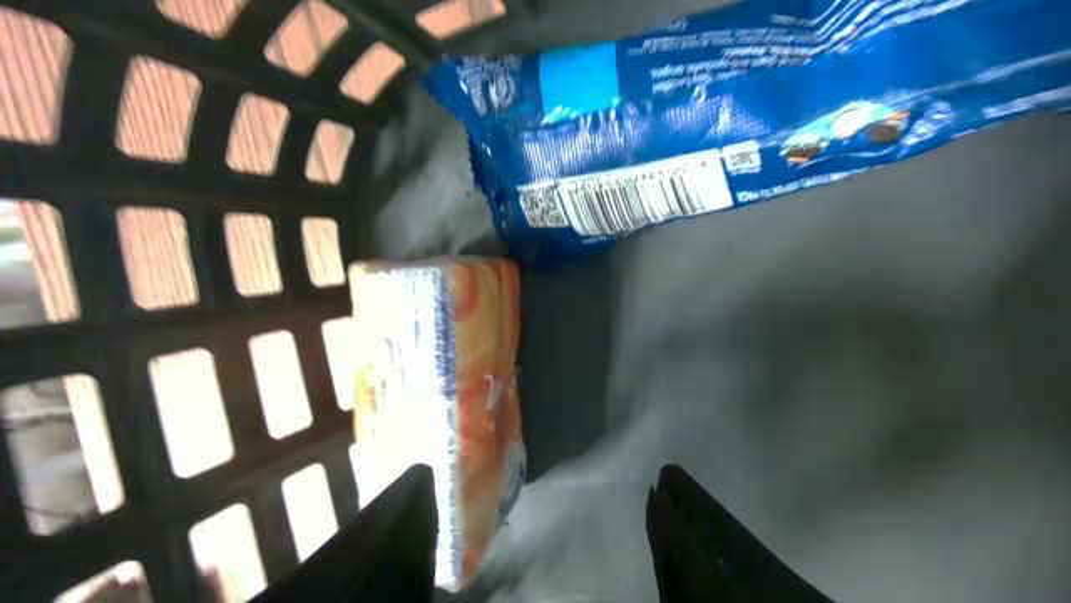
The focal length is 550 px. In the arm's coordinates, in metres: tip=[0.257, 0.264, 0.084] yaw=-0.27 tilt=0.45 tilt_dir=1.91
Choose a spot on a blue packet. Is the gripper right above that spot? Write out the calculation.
Blue packet: at (696, 118)
Spot straight below the gripper: (597, 398)
Gap right in the picture: about 0.026 m
Gap up in the picture: about 0.068 m
Picture right, in the arm's axes = (cos(yaw), sin(yaw)) = (cos(-0.27), sin(-0.27)) = (0.964, -0.267)
Picture up, in the arm's axes = (-sin(yaw), cos(yaw)) = (0.267, 0.964)
Move = gap right * picture right + gap up * picture up = 0.026 * (0.964, -0.267) + 0.068 * (0.267, 0.964) = (0.043, 0.059) m
New position = tip + move = (0.257, 0.264) + (0.043, 0.059) = (0.300, 0.323) m
Length of the move = sqrt(0.043^2 + 0.059^2) = 0.073 m
Lined up (within 0.02 m)? 0.073 >= 0.02, so no
